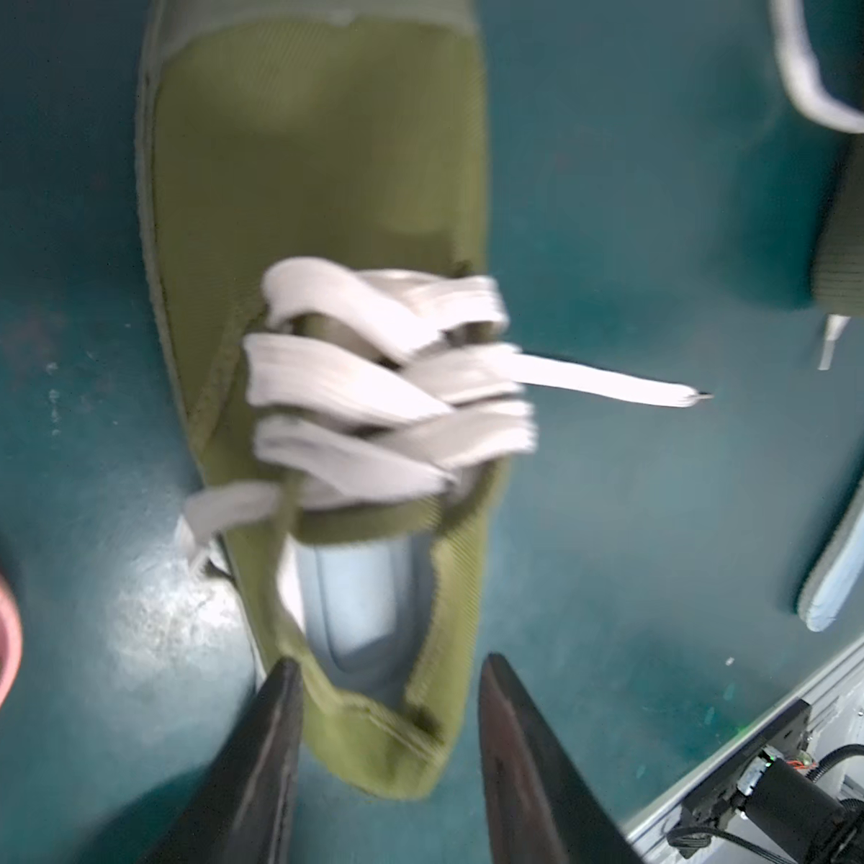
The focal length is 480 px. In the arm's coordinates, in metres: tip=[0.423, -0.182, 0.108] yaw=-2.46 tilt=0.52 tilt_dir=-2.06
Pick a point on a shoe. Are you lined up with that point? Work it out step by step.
Shoe: pixel (311, 109)
Going straight down, the gripper lands at: (268, 505)
Error right in the picture ≈ 0.004 m
Error up in the picture ≈ 0.109 m
Picture right, in the arm's axes = (cos(yaw), sin(yaw)) = (cos(-2.46), sin(-2.46)) = (-0.777, -0.630)
Picture up, in the arm's axes = (-sin(yaw), cos(yaw)) = (0.630, -0.777)
Move = error right × picture right + error up × picture up = 0.004 × (-0.777, -0.630) + 0.109 × (0.630, -0.777) = (0.066, -0.087) m
New position = tip + move = (0.423, -0.182) + (0.066, -0.087) = (0.489, -0.269) m
Distance to move = √(0.066² + (-0.087)²) = 0.109 m
Lined up (within 0.02 m)? 0.109 ≥ 0.02, so no
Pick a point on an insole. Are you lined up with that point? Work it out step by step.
Insole: pixel (369, 619)
Going straight down, the gripper lands at: (268, 505)
Error right in the picture ≈ 0.030 m
Error up in the picture ≈ -0.042 m
Picture right, in the arm's axes = (cos(yaw), sin(yaw)) = (cos(-2.46), sin(-2.46)) = (-0.777, -0.630)
Picture up, in the arm's axes = (-sin(yaw), cos(yaw)) = (0.630, -0.777)
Move = error right × picture right + error up × picture up = 0.030 × (-0.777, -0.630) + (-0.042) × (0.630, -0.777) = (-0.050, 0.014) m
New position = tip + move = (0.423, -0.182) + (-0.050, 0.014) = (0.373, -0.168) m
Distance to move = √((-0.050)² + 0.014²) = 0.052 m
Lined up (within 0.02 m)? 0.052 ≥ 0.02, so no
